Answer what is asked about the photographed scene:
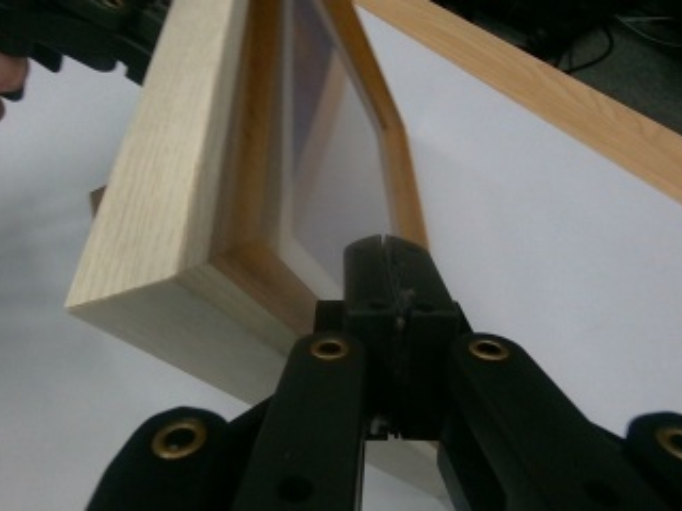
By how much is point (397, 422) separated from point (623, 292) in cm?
25.0

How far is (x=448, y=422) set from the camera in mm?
77

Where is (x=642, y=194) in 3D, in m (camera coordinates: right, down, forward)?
(0.210, -0.042, 0.323)

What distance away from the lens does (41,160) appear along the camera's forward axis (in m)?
0.341

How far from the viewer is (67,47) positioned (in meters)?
0.136

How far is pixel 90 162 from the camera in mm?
340

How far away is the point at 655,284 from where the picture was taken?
0.279 meters

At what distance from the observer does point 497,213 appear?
0.312m

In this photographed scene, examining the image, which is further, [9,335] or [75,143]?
[75,143]

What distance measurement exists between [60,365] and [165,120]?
217 millimetres

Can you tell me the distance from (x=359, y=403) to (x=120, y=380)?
0.731 feet

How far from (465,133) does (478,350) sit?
31.8 centimetres

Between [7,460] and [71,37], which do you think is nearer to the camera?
[71,37]

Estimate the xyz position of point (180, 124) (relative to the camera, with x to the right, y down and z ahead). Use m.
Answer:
(-0.030, -0.024, 0.085)

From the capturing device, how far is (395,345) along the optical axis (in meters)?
0.080

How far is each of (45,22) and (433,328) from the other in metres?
0.133

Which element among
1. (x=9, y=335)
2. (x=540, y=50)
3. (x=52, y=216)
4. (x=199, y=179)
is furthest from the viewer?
(x=540, y=50)

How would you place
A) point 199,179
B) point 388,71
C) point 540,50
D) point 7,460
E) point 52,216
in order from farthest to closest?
point 540,50, point 388,71, point 52,216, point 7,460, point 199,179

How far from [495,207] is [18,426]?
305 mm

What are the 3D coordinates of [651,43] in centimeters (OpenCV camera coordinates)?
(105.4, -72.1, 157.1)

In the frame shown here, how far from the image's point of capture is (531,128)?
365 millimetres

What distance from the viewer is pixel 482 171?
1.103 feet

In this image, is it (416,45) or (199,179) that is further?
(416,45)
